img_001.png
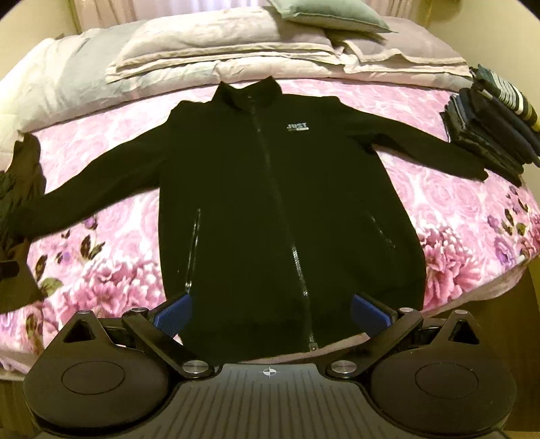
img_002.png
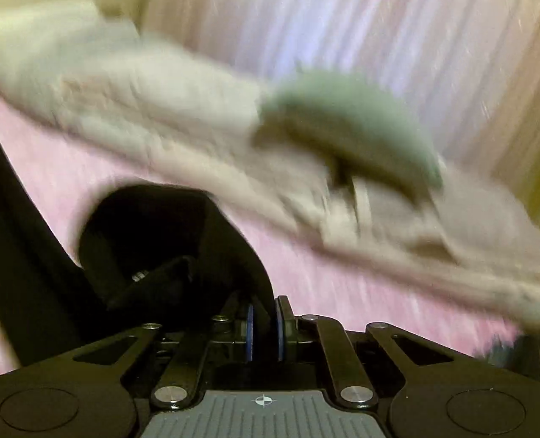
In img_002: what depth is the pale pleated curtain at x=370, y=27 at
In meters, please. 1.259
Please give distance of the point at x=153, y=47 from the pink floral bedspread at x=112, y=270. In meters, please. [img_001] 0.649
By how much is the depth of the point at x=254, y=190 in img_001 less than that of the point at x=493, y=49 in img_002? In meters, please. 0.622
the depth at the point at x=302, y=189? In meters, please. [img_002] 0.581
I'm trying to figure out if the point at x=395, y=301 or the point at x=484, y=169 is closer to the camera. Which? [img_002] point at x=395, y=301
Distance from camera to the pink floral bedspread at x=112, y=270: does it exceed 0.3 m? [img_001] yes
